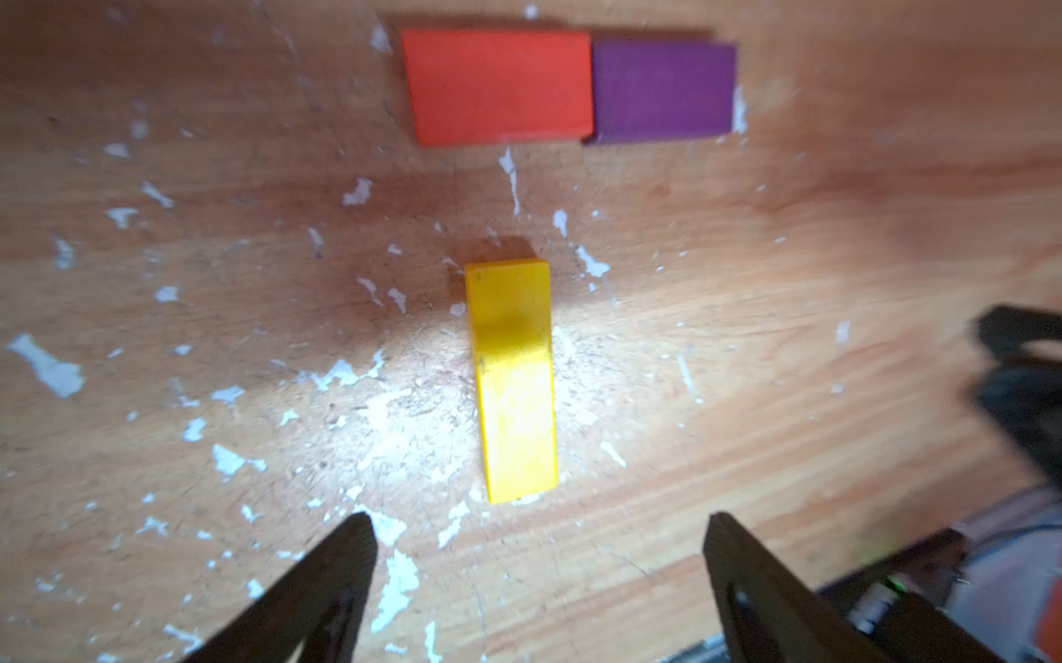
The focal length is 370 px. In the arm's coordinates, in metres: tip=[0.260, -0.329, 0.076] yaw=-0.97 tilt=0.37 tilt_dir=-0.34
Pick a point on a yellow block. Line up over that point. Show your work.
Yellow block: pixel (513, 379)
Spot straight below the gripper: (495, 427)
Error right in the picture ≈ 0.007 m
Error up in the picture ≈ 0.017 m
Picture right, in the arm's axes = (cos(yaw), sin(yaw)) = (cos(-0.97), sin(-0.97)) = (0.565, -0.825)
Picture up, in the arm's axes = (-sin(yaw), cos(yaw)) = (0.825, 0.565)
Move = error right × picture right + error up × picture up = 0.007 × (0.565, -0.825) + 0.017 × (0.825, 0.565) = (0.018, 0.004) m
Goal = tip + move = (0.260, -0.329) + (0.018, 0.004) = (0.278, -0.325) m
Length of the move = √(0.018² + 0.004²) = 0.018 m
Lined up already (within 0.02 m)? 0.018 < 0.02, so yes
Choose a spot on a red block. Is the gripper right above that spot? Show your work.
Red block: pixel (496, 87)
Spot straight below the gripper: (495, 427)
Error right in the picture ≈ 0.004 m
Error up in the picture ≈ 0.110 m
Picture right, in the arm's axes = (cos(yaw), sin(yaw)) = (cos(-0.97), sin(-0.97)) = (0.565, -0.825)
Picture up, in the arm's axes = (-sin(yaw), cos(yaw)) = (0.825, 0.565)
Move = error right × picture right + error up × picture up = 0.004 × (0.565, -0.825) + 0.110 × (0.825, 0.565) = (0.093, 0.059) m
Goal = tip + move = (0.260, -0.329) + (0.093, 0.059) = (0.353, -0.270) m
Length of the move = √(0.093² + 0.059²) = 0.110 m
Lined up (within 0.02 m)? 0.110 ≥ 0.02, so no
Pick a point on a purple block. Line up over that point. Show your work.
Purple block: pixel (665, 92)
Spot straight below the gripper: (495, 427)
Error right in the picture ≈ 0.066 m
Error up in the picture ≈ 0.114 m
Picture right, in the arm's axes = (cos(yaw), sin(yaw)) = (cos(-0.97), sin(-0.97)) = (0.565, -0.825)
Picture up, in the arm's axes = (-sin(yaw), cos(yaw)) = (0.825, 0.565)
Move = error right × picture right + error up × picture up = 0.066 × (0.565, -0.825) + 0.114 × (0.825, 0.565) = (0.131, 0.010) m
Goal = tip + move = (0.260, -0.329) + (0.131, 0.010) = (0.391, -0.319) m
Length of the move = √(0.131² + 0.010²) = 0.131 m
Lined up already (within 0.02 m)? 0.131 ≥ 0.02, so no
